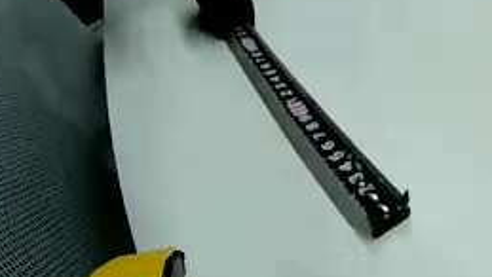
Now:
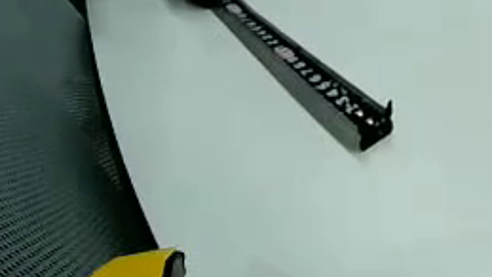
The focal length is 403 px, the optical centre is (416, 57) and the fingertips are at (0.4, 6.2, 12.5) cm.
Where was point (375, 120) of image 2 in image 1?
[390, 207]
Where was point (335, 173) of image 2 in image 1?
[343, 262]
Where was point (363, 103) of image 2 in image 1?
[379, 183]
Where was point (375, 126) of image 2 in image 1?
[389, 213]
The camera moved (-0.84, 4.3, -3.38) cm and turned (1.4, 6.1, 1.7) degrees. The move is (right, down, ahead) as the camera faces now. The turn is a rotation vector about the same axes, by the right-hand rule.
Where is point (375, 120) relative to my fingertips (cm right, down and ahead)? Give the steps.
Match in image 1: (390, 207)
Lens distortion: small
Without the rotation = (390, 207) rotated by (-1.4, -6.1, -1.7) degrees = (351, 222)
Shift in y = 222 - 120 = 102 px
Pixels from centre = 222 - 57 = 165 px
Depth = (focal length * move down - pixels from centre * move ahead) / shift = (403 * 4.3 - 165 * (-3.38)) / 102 = (1732.9 - (-557.7)) / 102 = 2290.6 / 102 = 22.5 cm
Right of the camera = (x - centre x) * depth / focal length = (375 - 416) * 22.5 / 403 = -2.3 cm
Down from the camera = (y - centre y) * depth / focal length = (120 - 57) * 22.5 / 403 = 3.5 cm
Offset = (right, down, depth) - fingertips = (-2.3, 3.5, 22.5) - (0.4, 6.2, 12.5) = (-2.7, -2.7, 10.0) cm
Between the fingers? no
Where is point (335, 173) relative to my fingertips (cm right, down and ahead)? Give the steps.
Match in image 1: (343, 262)
Lens distortion: too large to triangulate
Depth by eye: about 20.4 cm
Right of the camera: about -4.3 cm
Down from the camera: about 6.1 cm
Offset = (right, down, depth) - fingertips = (-4.3, 6.1, 20.4) - (0.4, 6.2, 12.5) = (-4.7, -0.1, 7.9) cm
Between the fingers? no
